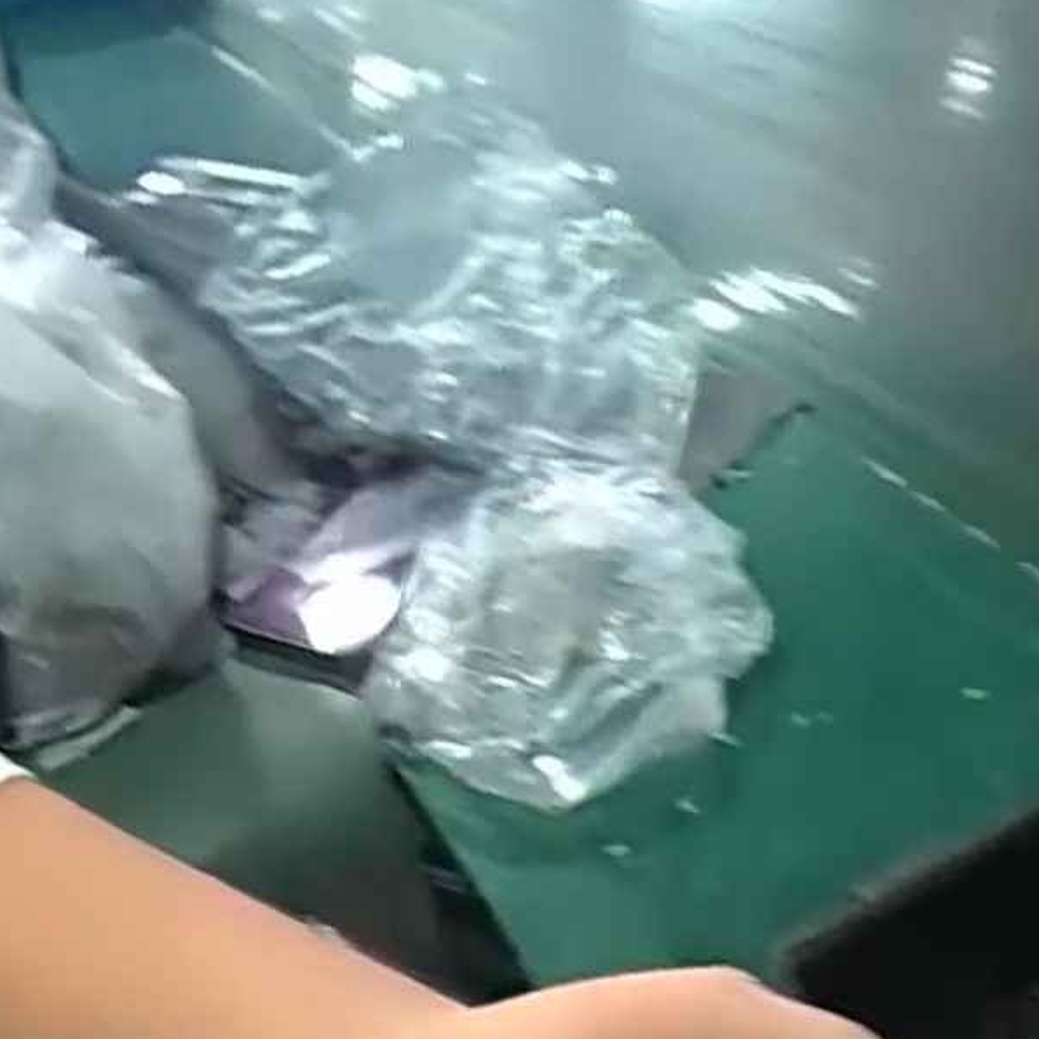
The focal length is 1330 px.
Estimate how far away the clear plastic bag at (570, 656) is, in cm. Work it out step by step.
Endpoints: (383, 641), (772, 639)
Actual size ~ 16.3 cm
Size in pixels = sqrt((772 - 383)**2 + (641 - 639)**2) = 389 px
Depth = focal length * actual size / size in pixels = 1330 * 16.3 / 389 = 55.7 cm
